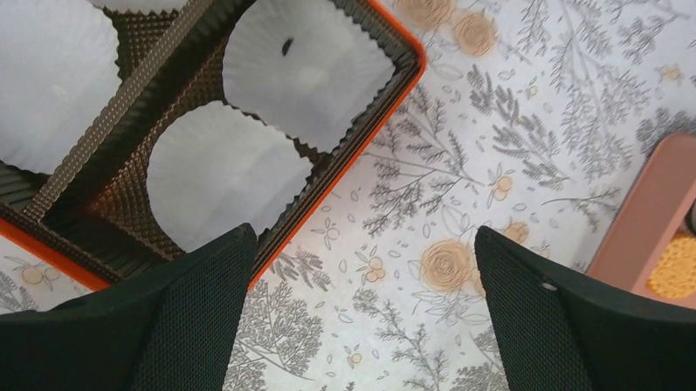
Question: If you covered the half of the photo that does show the orange cookie at (679, 273), which half would stay visible, left or right?
Answer: left

Question: Would a small rightward step of the gripper, as seen by the wrist camera, shrink its side-to-side gap to the orange cookie at (679, 273)?
Answer: yes

Question: A person stands in front of the camera, facing it. Which of their hands, left or right, is nearer to the pink tray at (690, 160)?
Answer: left

